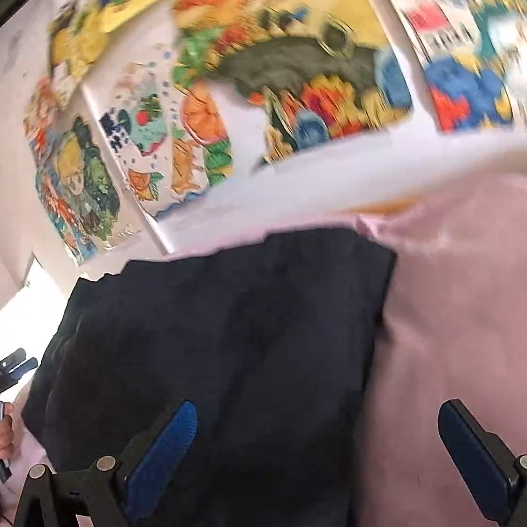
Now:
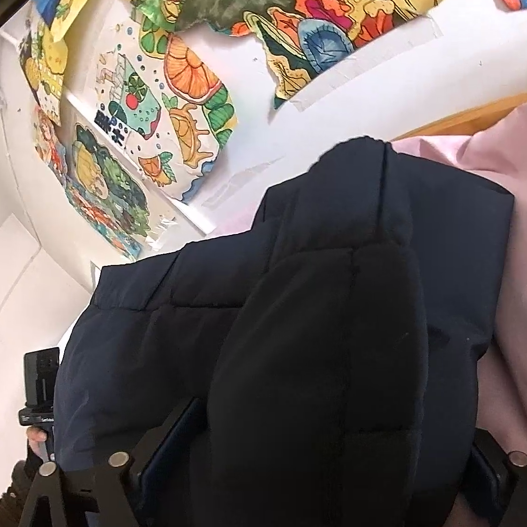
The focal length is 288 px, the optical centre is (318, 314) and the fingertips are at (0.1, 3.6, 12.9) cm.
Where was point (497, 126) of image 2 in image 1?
[407, 214]
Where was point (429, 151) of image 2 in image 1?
[361, 227]
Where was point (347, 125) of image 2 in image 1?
[306, 193]
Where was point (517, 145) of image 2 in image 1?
[415, 229]
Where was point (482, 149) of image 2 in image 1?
[394, 229]
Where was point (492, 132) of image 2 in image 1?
[403, 218]
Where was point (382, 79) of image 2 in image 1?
[341, 166]
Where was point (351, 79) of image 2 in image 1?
[320, 161]
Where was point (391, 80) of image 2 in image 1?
[347, 169]
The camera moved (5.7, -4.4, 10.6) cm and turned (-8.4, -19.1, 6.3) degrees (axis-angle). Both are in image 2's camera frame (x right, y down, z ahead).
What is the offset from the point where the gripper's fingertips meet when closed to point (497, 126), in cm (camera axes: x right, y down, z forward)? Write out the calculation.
Match in image 1: (407, 214)
Lens distortion: too large to triangulate
Depth by eye ≈ 12.6 cm
Right of the camera ≈ 11.3 cm
Down from the camera ≈ -11.9 cm
Offset = (right, down, depth) - fingertips = (11.3, -11.9, 12.6) - (0.1, 3.6, 12.9) = (11.2, -15.5, -0.3) cm
Would closing now pinch that exact spot? no
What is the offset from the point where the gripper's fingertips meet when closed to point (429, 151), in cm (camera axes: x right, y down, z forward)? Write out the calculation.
Match in image 1: (361, 227)
Lens distortion: too large to triangulate
Depth by eye ≈ 16.5 cm
Right of the camera ≈ 7.7 cm
Down from the camera ≈ -11.4 cm
Offset = (right, down, depth) - fingertips = (7.7, -11.4, 16.5) - (0.1, 3.6, 12.9) = (7.6, -15.0, 3.6) cm
Would closing now pinch that exact spot? no
